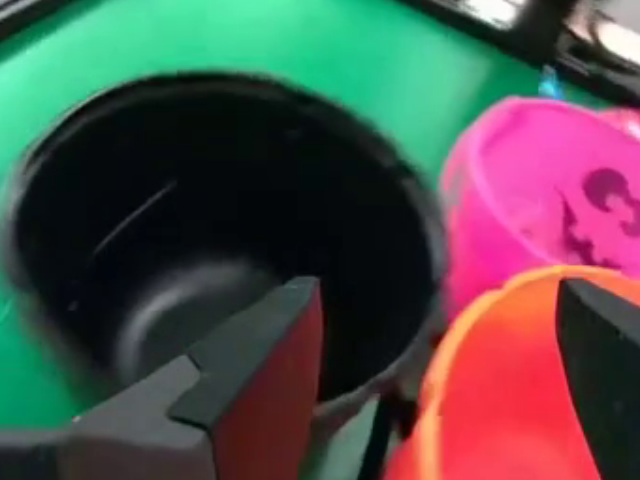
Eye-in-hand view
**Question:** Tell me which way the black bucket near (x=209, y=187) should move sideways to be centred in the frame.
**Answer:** right

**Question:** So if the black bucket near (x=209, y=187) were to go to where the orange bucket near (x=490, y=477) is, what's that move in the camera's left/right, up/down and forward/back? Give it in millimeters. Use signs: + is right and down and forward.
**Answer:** +152, +153, -15

